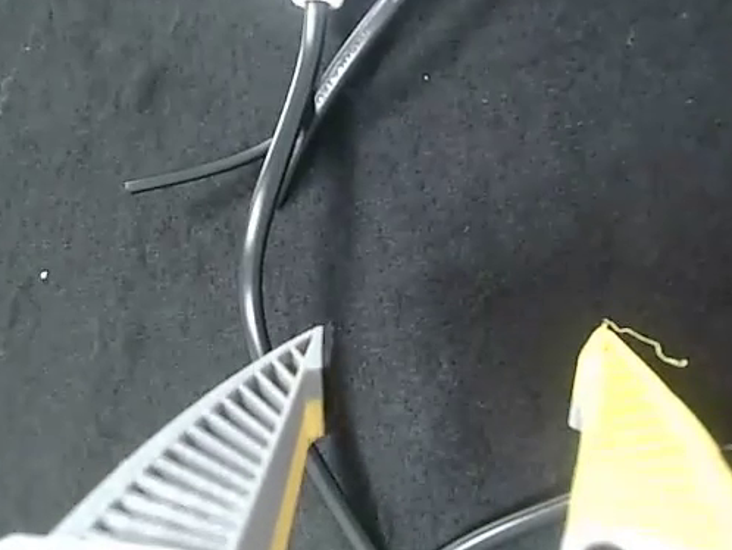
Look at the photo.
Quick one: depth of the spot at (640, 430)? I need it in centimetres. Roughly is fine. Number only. 10
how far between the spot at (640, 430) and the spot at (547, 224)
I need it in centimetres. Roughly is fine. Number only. 6
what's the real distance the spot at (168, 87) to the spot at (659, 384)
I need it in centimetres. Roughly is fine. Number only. 17
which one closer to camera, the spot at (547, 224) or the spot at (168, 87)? spot at (547, 224)
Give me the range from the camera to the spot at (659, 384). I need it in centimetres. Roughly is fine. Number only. 11
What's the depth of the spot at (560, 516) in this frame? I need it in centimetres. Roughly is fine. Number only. 15
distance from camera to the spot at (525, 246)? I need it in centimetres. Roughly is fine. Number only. 15
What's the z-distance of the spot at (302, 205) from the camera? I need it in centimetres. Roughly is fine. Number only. 18
